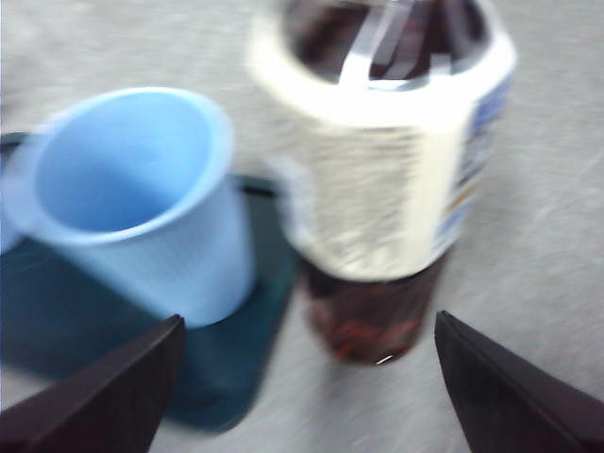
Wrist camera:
Which edge of the blue cup located at (123,183), left or right as the camera sees it, should a person grab to hold it at the end farthest from the gripper? Answer: Left.
If someone wrongly assumed the dark bottle located at (389,90) and the blue cup located at (123,183) were equally far from the camera, would they underestimate or overestimate how big the blue cup located at (123,183) is compared with the dark bottle located at (389,90)? Answer: Underestimate.
Making a two-panel strip of the dark bottle located at (389,90) and the blue cup located at (123,183) arranged as they are in the photo, which panel goes on the left, the blue cup located at (123,183) or the dark bottle located at (389,90)? Answer: The blue cup.
